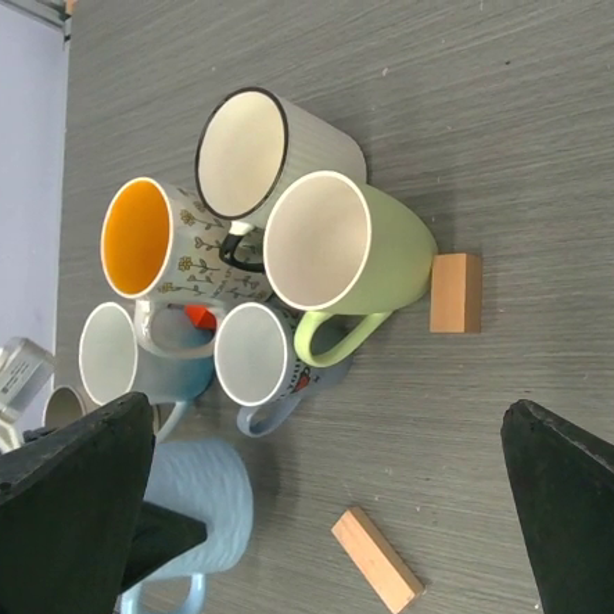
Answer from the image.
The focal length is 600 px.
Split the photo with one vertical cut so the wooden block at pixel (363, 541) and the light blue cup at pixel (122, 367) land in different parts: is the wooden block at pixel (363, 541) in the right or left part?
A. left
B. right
B. right
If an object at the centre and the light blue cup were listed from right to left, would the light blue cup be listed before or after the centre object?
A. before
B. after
B. after
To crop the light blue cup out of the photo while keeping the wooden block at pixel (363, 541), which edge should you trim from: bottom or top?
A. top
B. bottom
A. top
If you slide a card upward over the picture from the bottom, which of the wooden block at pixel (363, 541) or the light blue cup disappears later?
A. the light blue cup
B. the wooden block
A. the light blue cup
